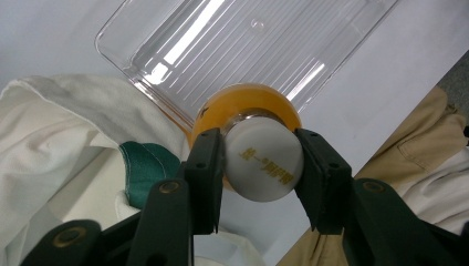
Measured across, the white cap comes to 1 inch.
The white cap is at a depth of 4 inches.
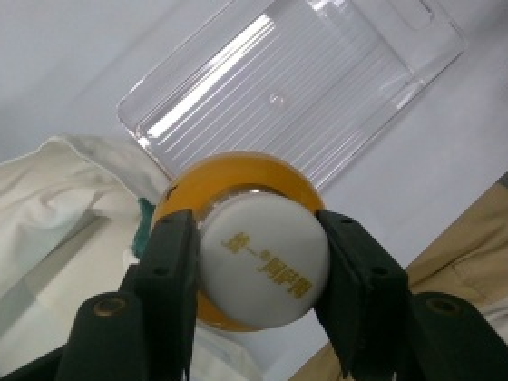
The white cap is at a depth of 4 inches.
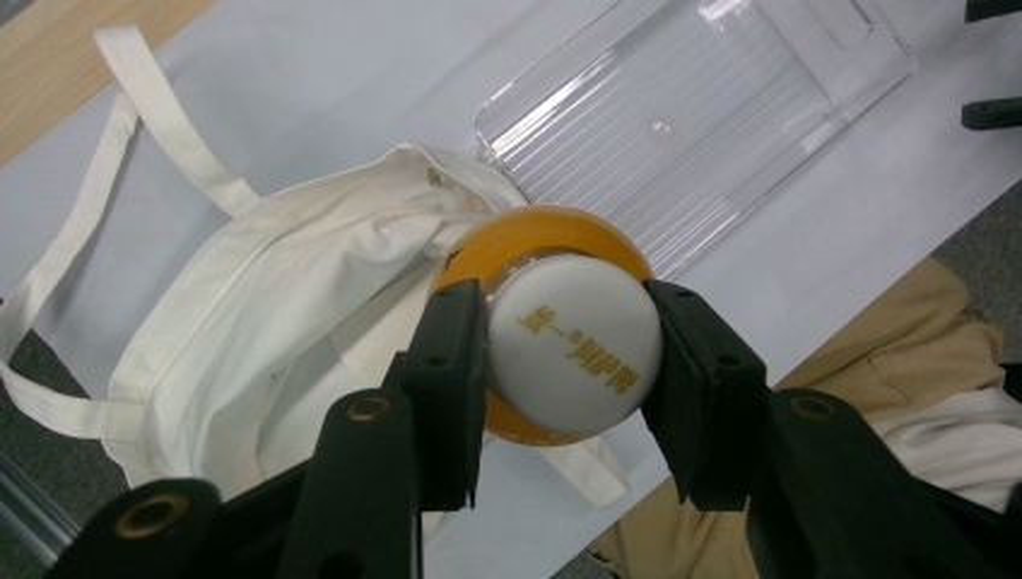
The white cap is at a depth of 4 inches.
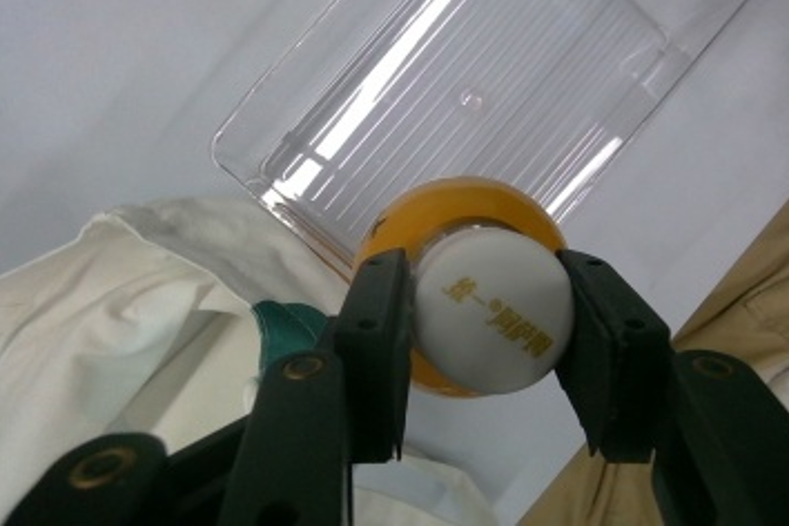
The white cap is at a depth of 4 inches.
